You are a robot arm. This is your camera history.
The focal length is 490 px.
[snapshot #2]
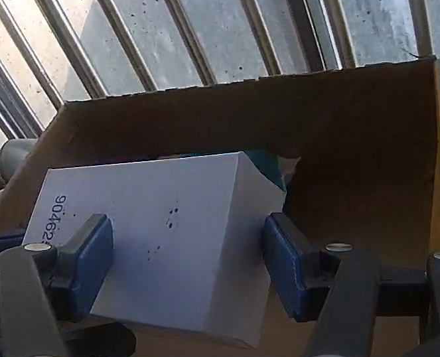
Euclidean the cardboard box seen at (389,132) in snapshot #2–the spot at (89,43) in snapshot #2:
26.0 inches
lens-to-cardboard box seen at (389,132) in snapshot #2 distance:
12.2 inches
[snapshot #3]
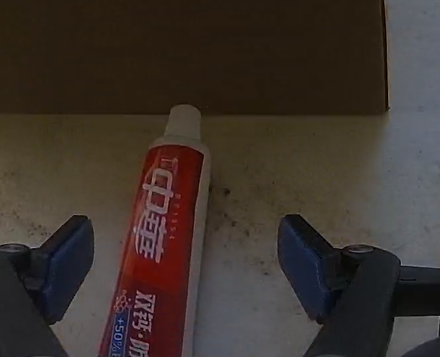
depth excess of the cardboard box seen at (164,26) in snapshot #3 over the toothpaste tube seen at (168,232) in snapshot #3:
1.2 inches
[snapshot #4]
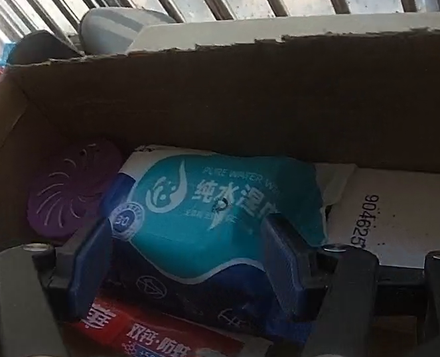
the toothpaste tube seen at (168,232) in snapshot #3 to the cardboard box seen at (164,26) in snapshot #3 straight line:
3.3 inches
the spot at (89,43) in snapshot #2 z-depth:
32.8 inches
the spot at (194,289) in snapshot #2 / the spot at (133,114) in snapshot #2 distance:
10.3 inches
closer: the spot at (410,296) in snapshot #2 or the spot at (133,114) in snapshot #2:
the spot at (410,296) in snapshot #2
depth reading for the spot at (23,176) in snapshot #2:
13.4 inches
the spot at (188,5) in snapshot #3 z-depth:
7.0 inches
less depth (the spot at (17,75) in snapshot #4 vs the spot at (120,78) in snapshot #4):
the spot at (120,78) in snapshot #4
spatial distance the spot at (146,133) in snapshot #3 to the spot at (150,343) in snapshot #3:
4.8 inches
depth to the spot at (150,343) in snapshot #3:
5.7 inches
